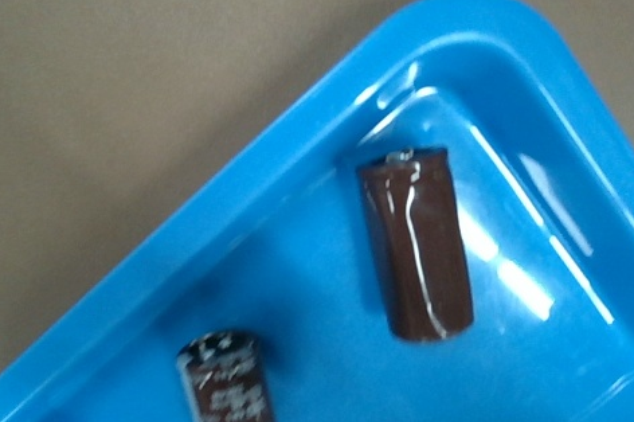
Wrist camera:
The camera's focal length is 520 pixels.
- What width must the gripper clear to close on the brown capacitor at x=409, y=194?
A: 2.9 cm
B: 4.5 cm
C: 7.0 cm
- A
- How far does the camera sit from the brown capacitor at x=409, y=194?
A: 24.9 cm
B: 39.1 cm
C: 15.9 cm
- C
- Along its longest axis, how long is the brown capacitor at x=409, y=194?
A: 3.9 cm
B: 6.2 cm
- B
